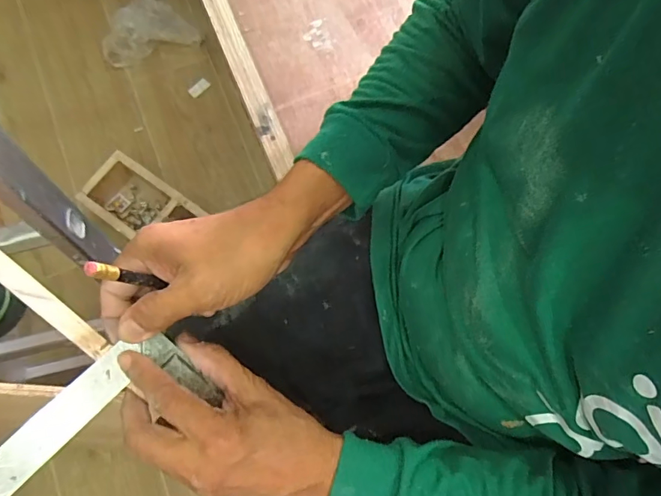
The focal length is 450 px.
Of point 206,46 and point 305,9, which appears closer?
point 305,9

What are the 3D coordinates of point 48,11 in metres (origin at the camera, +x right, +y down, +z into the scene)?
(-0.736, -0.612, 1.331)

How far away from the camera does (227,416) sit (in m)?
0.30

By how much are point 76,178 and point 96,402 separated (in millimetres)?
1041

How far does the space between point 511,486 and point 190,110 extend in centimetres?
112.2

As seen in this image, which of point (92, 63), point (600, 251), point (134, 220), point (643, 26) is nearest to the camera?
point (643, 26)

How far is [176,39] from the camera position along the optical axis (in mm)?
1237

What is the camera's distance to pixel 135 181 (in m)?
1.08

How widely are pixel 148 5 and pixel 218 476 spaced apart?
1235mm

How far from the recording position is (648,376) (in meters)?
0.21

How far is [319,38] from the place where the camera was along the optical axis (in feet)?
2.57

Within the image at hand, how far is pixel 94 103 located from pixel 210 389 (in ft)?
3.94

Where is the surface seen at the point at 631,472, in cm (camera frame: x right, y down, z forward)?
(22.0, 16.3, 29.7)

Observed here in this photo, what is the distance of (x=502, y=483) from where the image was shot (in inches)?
12.79

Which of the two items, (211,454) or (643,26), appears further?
(211,454)

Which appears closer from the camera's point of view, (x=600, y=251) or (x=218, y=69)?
(x=600, y=251)

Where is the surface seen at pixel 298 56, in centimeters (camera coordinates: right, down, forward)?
(-4.8, -30.4, 77.6)

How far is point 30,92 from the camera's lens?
4.173ft

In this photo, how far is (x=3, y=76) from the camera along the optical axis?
4.208 ft

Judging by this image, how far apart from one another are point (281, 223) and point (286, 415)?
0.457ft

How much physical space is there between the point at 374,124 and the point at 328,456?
0.25 meters

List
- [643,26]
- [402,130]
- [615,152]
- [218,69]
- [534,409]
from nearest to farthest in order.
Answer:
1. [643,26]
2. [615,152]
3. [534,409]
4. [402,130]
5. [218,69]

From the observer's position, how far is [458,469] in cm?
33.1
